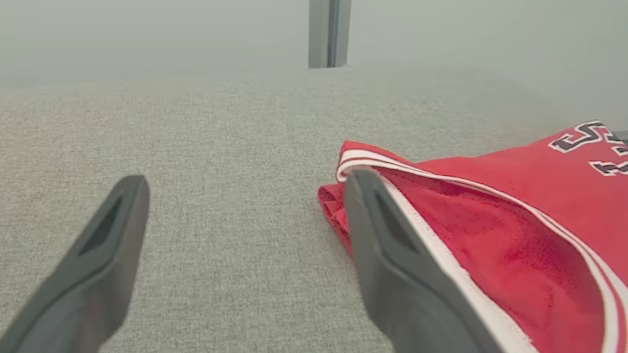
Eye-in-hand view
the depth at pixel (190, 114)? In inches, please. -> 15.1
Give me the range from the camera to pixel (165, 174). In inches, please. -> 12.0
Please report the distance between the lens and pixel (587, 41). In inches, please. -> 34.6
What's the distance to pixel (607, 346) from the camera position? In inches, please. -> 7.5
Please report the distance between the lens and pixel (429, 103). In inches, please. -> 16.7
